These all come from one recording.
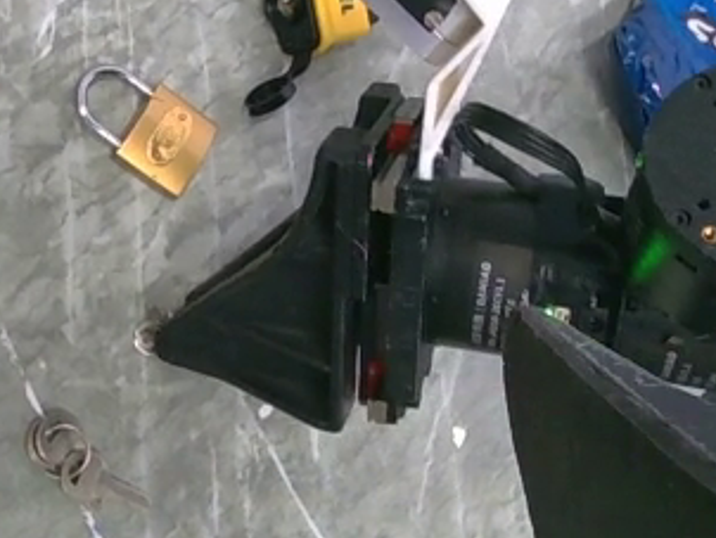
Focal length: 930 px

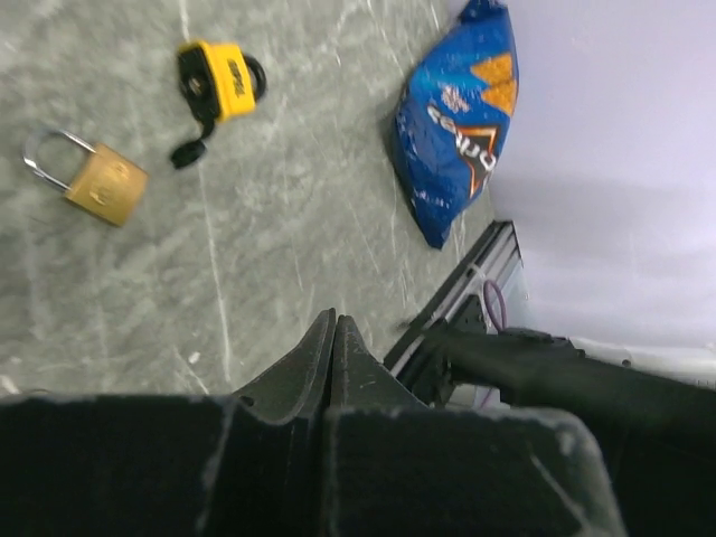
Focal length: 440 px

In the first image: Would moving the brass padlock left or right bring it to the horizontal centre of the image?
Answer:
right
